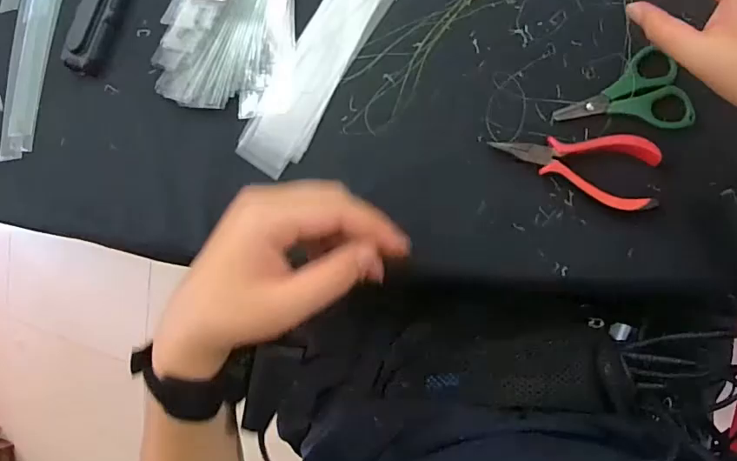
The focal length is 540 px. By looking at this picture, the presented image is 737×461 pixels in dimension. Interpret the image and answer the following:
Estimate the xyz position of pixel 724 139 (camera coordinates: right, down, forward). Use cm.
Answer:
(24.2, -5.5, 30.2)

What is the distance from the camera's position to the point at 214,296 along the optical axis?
0.900 ft

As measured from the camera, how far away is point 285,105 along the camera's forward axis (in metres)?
0.374

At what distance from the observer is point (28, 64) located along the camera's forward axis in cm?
43.3

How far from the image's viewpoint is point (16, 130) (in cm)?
43.2

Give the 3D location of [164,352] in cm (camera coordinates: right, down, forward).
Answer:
(-11.7, 7.2, 28.8)

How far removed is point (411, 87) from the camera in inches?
14.04

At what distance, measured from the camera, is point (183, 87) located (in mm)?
373

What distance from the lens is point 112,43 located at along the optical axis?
412 mm

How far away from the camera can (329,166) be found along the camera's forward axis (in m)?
0.368

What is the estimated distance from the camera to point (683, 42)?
24.2cm

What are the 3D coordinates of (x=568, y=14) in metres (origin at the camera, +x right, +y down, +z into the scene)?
(0.139, -0.148, 0.333)
